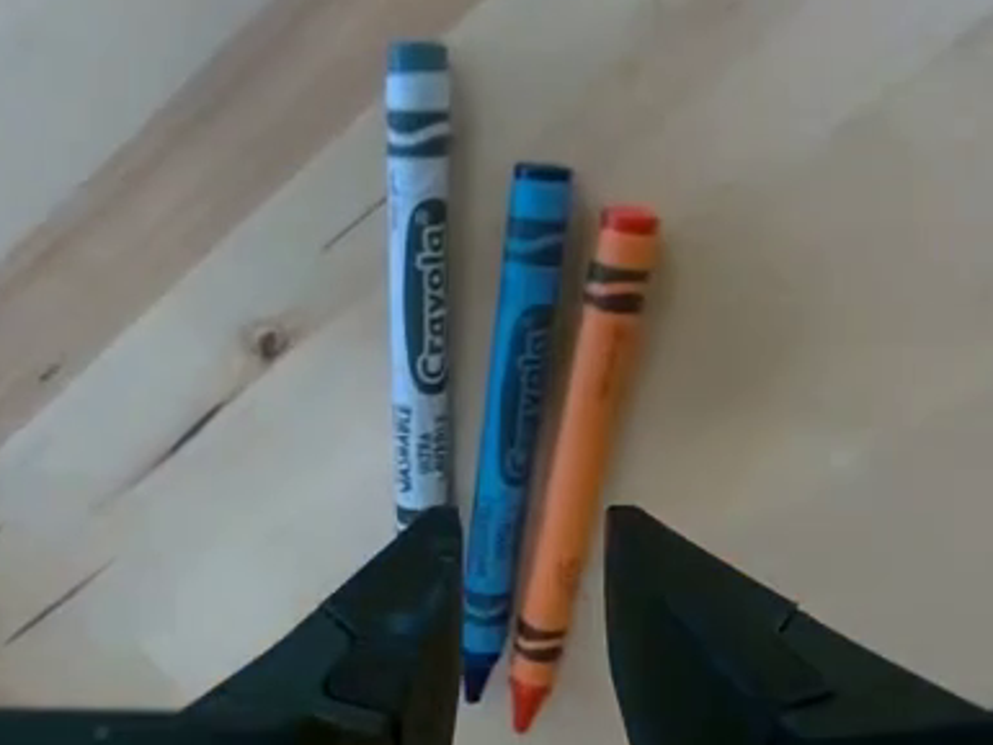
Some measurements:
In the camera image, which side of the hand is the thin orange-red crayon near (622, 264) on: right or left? right
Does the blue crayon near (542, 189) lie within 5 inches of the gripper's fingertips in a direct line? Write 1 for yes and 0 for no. 1
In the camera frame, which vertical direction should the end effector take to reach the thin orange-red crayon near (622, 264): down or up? up
